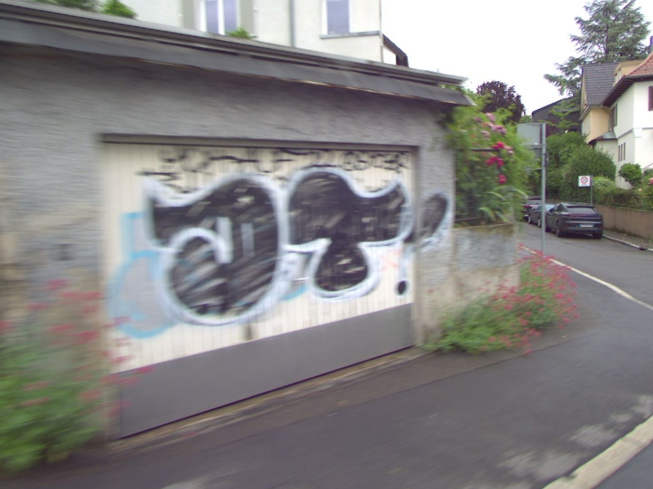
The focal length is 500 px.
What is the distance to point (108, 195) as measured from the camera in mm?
3608

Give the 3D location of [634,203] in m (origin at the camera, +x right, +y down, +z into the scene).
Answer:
(15.04, -1.94, 24.20)

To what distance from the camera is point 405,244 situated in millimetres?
5612

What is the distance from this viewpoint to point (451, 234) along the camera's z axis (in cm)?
590

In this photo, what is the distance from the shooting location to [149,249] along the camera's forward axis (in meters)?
3.82

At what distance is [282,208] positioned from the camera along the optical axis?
4543 mm

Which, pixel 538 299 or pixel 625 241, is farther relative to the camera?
pixel 625 241

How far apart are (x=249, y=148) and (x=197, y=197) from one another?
63 cm

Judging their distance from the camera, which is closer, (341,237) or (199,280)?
(199,280)

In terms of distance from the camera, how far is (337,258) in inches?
194

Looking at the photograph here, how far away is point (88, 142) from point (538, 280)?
5.94 m

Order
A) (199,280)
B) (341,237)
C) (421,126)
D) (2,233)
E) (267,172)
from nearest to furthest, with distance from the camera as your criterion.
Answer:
(2,233)
(199,280)
(267,172)
(341,237)
(421,126)

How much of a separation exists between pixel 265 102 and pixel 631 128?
34.3m

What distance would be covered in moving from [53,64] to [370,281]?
11.2 ft

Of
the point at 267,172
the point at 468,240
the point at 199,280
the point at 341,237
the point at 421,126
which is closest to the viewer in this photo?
the point at 199,280

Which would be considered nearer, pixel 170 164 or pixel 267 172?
pixel 170 164

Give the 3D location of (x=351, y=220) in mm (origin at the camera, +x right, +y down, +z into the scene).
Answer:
(256, -241, 5080)

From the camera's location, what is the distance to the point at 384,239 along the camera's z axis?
540 centimetres

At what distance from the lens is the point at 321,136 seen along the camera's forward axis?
4.58 m

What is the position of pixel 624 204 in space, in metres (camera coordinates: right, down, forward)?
(14.86, -1.93, 24.75)

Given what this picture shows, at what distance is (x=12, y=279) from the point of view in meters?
3.19

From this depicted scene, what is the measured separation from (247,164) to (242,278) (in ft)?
3.15

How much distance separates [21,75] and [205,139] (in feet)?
4.49
